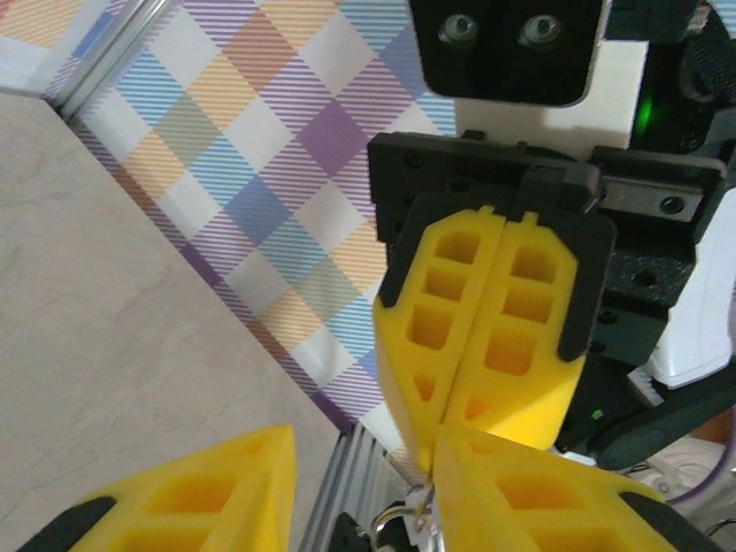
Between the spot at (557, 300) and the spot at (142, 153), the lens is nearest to the spot at (557, 300).
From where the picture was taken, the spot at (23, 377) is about 40 centimeters away.
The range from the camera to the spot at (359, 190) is 73 centimeters.
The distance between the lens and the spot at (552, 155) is 14 centimeters.
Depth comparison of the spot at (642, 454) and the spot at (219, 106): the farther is the spot at (219, 106).
